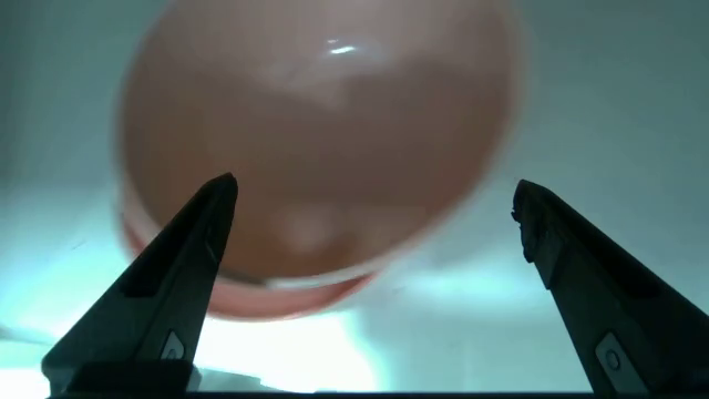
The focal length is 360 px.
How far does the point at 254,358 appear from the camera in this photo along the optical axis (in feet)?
0.514

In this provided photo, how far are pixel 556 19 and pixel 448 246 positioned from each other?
0.133m

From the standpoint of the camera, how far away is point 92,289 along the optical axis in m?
0.181

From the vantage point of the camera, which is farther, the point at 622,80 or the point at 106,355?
the point at 622,80

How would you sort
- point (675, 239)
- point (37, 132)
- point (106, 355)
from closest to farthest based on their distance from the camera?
point (106, 355), point (675, 239), point (37, 132)

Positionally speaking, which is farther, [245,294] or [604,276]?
[245,294]

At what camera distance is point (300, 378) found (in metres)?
0.152

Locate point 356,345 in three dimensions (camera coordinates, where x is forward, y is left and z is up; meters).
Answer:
(0.151, -0.001, -0.060)

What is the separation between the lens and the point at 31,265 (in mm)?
193

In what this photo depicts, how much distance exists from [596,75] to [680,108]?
0.036 metres

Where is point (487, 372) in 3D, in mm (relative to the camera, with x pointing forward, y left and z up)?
(140, -51, -66)

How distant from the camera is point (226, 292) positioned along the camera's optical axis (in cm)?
16.3

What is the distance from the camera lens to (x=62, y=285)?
0.607 feet

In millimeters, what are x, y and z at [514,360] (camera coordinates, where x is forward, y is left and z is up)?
(139, -61, -61)

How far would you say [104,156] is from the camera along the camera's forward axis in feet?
0.680

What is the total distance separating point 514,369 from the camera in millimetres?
139

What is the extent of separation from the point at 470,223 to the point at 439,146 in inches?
1.65

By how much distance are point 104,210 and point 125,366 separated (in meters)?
0.169

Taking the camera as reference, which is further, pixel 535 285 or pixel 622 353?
pixel 535 285

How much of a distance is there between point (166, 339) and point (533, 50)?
0.197 meters

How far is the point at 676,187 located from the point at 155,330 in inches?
7.44

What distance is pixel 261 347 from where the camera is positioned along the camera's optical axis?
157 millimetres

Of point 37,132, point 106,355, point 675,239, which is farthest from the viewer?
point 37,132
